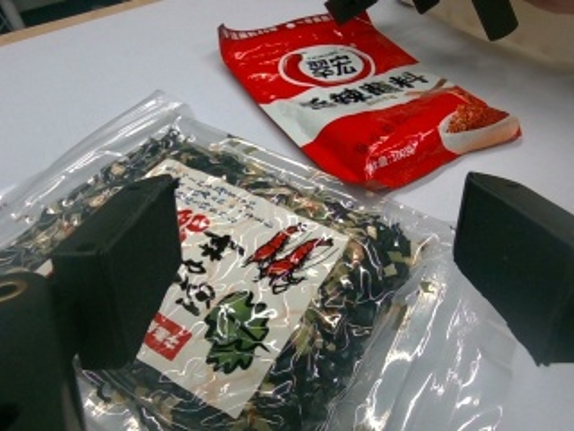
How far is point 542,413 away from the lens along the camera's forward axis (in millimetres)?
154

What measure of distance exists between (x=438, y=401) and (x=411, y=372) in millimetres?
14

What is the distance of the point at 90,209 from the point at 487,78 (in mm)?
318

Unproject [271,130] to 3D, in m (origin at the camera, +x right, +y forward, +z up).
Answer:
(-0.011, 0.274, 0.060)

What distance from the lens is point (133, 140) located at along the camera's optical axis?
250mm

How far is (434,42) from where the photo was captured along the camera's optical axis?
0.366 meters

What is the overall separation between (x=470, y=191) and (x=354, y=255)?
0.097m

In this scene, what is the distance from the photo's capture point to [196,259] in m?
0.184

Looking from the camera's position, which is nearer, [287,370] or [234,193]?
[287,370]

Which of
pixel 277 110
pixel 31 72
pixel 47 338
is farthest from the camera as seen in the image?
pixel 31 72

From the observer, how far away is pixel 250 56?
32.4 centimetres

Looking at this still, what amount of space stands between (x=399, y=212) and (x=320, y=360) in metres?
0.098

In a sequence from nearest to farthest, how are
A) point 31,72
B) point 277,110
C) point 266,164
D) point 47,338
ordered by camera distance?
point 47,338, point 266,164, point 277,110, point 31,72

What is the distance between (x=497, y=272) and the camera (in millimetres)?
89

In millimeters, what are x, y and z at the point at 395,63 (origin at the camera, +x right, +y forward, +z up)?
(94, 334, 131)

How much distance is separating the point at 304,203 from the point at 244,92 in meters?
0.137

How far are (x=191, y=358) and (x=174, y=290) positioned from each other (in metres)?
0.033

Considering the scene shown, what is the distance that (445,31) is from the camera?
1.247ft

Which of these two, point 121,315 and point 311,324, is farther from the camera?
point 311,324

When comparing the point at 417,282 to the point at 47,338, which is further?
the point at 417,282

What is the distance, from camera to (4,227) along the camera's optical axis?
0.665 feet

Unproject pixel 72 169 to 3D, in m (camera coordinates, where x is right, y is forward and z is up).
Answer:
(-0.127, 0.231, 0.027)

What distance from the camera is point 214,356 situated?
15.3 centimetres
